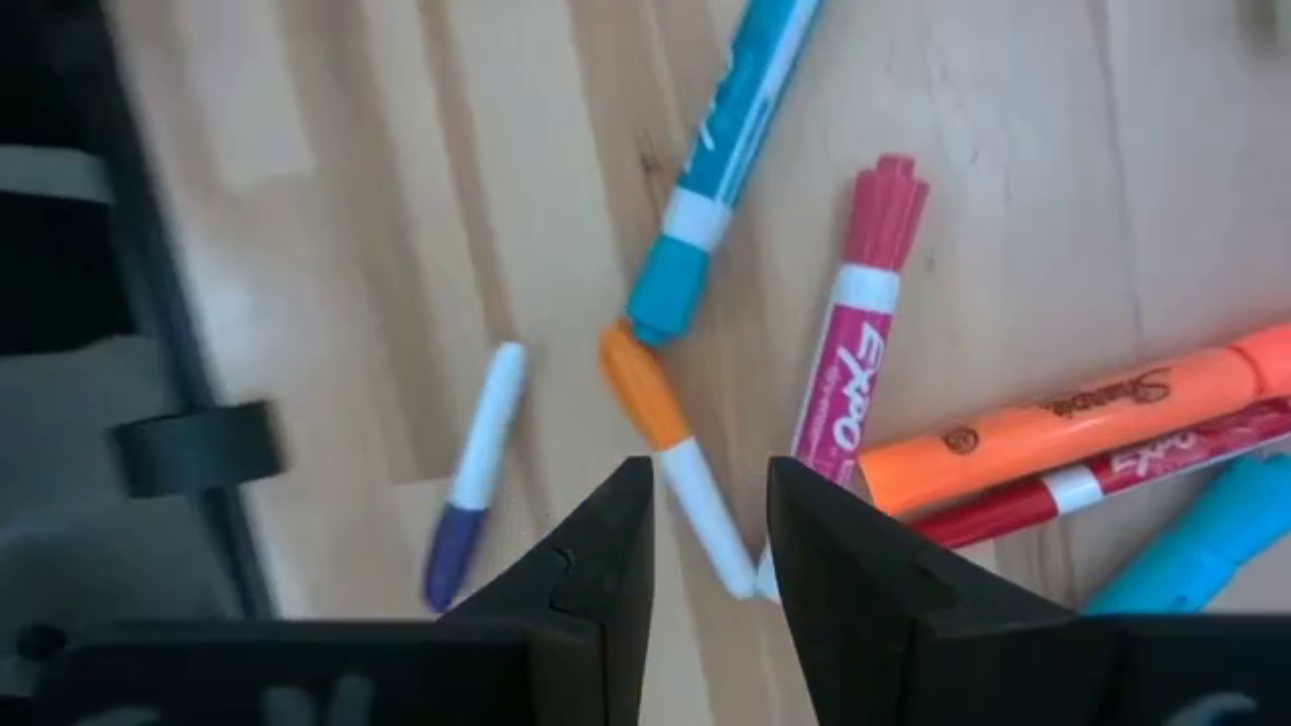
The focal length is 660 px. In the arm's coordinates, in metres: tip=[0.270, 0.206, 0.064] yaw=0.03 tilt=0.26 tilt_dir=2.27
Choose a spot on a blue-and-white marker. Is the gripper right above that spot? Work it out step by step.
Blue-and-white marker: at (670, 323)
Spot straight below the gripper: (732, 388)
Error right in the picture ≈ -0.016 m
Error up in the picture ≈ 0.021 m
Picture right, in the arm's axes = (cos(yaw), sin(yaw)) = (cos(0.03), sin(0.03)) = (1.000, 0.030)
Picture up, in the arm's axes = (-sin(yaw), cos(yaw)) = (-0.030, 1.000)
Move = error right · picture right + error up · picture up = -0.016 · (1.000, 0.030) + 0.021 · (-0.030, 1.000) = (-0.017, 0.021) m
Goal = tip + move = (0.270, 0.206) + (-0.017, 0.021) = (0.253, 0.227) m
Length of the move = √((-0.017)² + 0.021²) = 0.027 m
Lined up (within 0.02 m)? 0.027 ≥ 0.02, so no
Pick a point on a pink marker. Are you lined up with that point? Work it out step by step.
Pink marker: at (890, 194)
Spot straight below the gripper: (732, 388)
Error right in the picture ≈ 0.039 m
Error up in the picture ≈ 0.053 m
Picture right, in the arm's axes = (cos(yaw), sin(yaw)) = (cos(0.03), sin(0.03)) = (1.000, 0.030)
Picture up, in the arm's axes = (-sin(yaw), cos(yaw)) = (-0.030, 1.000)
Move = error right · picture right + error up · picture up = 0.039 · (1.000, 0.030) + 0.053 · (-0.030, 1.000) = (0.037, 0.054) m
Goal = tip + move = (0.270, 0.206) + (0.037, 0.054) = (0.307, 0.260) m
Length of the move = √(0.037² + 0.054²) = 0.065 m
Lined up (within 0.02 m)? 0.065 ≥ 0.02, so no
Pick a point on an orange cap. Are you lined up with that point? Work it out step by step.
Orange cap: at (630, 366)
Spot straight below the gripper: (732, 388)
Error right in the picture ≈ -0.028 m
Error up in the picture ≈ 0.008 m
Picture right, in the arm's axes = (cos(yaw), sin(yaw)) = (cos(0.03), sin(0.03)) = (1.000, 0.030)
Picture up, in the arm's axes = (-sin(yaw), cos(yaw)) = (-0.030, 1.000)
Move = error right · picture right + error up · picture up = -0.028 · (1.000, 0.030) + 0.008 · (-0.030, 1.000) = (-0.028, 0.007) m
Goal = tip + move = (0.270, 0.206) + (-0.028, 0.007) = (0.242, 0.213) m
Length of the move = √((-0.028)² + 0.007²) = 0.029 m
Lined up (within 0.02 m)? 0.029 ≥ 0.02, so no
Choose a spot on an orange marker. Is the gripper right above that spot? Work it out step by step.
Orange marker: at (1132, 406)
Spot straight below the gripper: (732, 388)
Error right in the picture ≈ 0.098 m
Error up in the picture ≈ 0.002 m
Picture right, in the arm's axes = (cos(yaw), sin(yaw)) = (cos(0.03), sin(0.03)) = (1.000, 0.030)
Picture up, in the arm's axes = (-sin(yaw), cos(yaw)) = (-0.030, 1.000)
Move = error right · picture right + error up · picture up = 0.098 · (1.000, 0.030) + 0.002 · (-0.030, 1.000) = (0.098, 0.005) m
Goal = tip + move = (0.270, 0.206) + (0.098, 0.005) = (0.368, 0.211) m
Length of the move = √(0.098² + 0.005²) = 0.098 m
Lined up (within 0.02 m)? 0.098 ≥ 0.02, so no
